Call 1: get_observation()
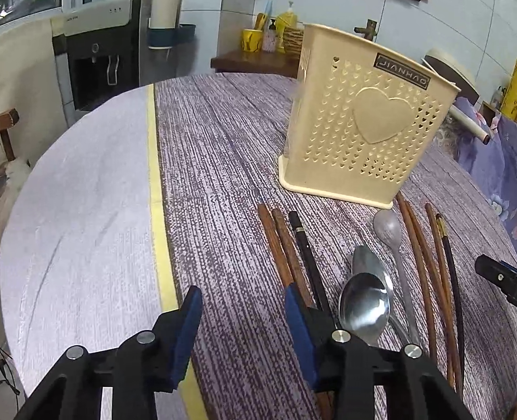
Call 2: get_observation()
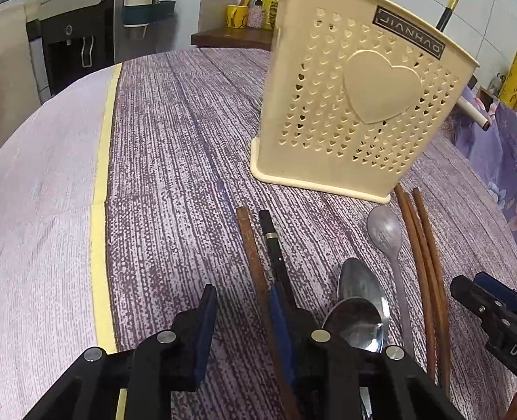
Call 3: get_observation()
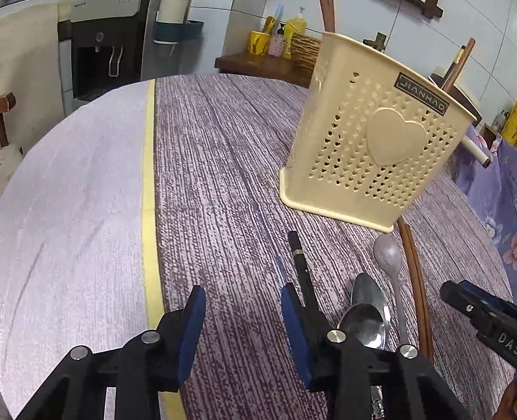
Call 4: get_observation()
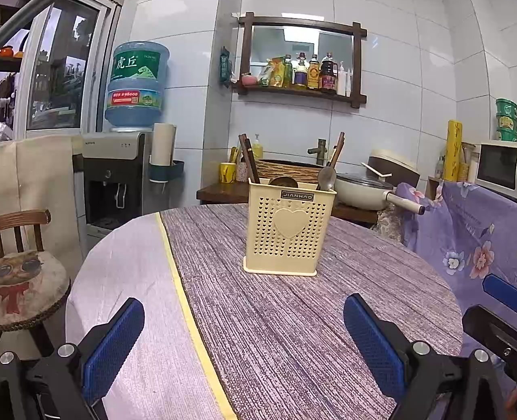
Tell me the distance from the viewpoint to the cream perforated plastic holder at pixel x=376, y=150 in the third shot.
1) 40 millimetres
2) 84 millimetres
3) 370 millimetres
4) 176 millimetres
4
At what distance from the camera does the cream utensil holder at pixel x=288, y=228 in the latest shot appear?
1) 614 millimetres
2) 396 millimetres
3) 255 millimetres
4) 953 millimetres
2
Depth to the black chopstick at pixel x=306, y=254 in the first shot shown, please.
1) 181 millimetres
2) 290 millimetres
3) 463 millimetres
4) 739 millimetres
1
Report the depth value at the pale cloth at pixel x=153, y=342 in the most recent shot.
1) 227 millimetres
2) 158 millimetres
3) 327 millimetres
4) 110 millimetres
1
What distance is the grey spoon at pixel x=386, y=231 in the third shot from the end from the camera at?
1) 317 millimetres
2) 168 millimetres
2
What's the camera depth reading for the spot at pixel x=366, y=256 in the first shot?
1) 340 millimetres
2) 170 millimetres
2
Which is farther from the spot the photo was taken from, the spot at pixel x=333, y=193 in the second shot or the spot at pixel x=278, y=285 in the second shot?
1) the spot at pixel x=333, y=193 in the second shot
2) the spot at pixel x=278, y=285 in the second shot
1
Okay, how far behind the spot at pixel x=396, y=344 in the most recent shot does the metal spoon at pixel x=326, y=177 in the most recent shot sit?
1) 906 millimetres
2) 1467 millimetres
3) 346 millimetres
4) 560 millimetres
3
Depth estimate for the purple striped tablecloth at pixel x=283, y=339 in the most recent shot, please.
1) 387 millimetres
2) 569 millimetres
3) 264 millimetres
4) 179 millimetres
3
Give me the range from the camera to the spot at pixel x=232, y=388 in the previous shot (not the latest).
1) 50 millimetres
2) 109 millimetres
2
